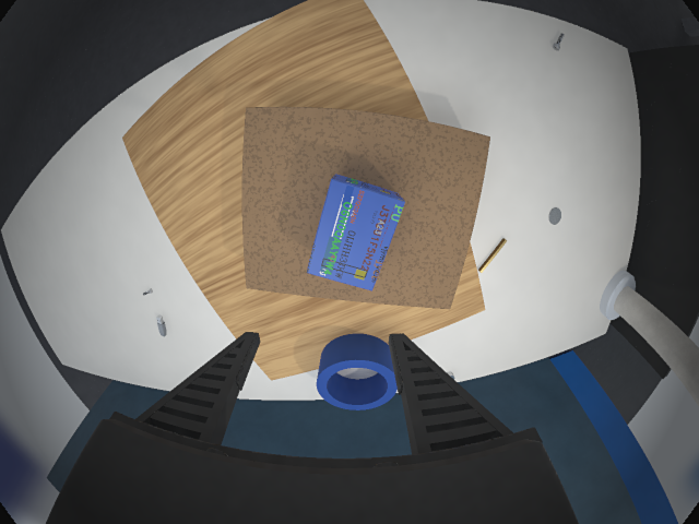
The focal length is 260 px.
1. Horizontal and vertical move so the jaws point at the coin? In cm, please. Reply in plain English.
Translate 26.5 cm to the right and 2.1 cm up.
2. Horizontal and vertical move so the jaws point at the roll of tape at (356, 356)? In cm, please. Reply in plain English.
Translate 2.0 cm to the right and 14.3 cm down.
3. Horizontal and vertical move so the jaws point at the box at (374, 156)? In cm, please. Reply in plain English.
Translate 3.1 cm to the right and 6.7 cm up.
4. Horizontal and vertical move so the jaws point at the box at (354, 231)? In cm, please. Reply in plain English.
Translate 1.5 cm to the right and 1.7 cm up.
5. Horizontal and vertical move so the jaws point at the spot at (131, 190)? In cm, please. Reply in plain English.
Translate 27.4 cm to the left and 5.4 cm up.
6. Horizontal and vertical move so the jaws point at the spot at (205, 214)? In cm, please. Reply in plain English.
Translate 15.1 cm to the left and 1.3 cm up.
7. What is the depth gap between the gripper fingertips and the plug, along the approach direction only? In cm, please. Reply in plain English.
Approximately 18.6 cm.
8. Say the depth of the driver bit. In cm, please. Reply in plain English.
It's about 27.2 cm away.
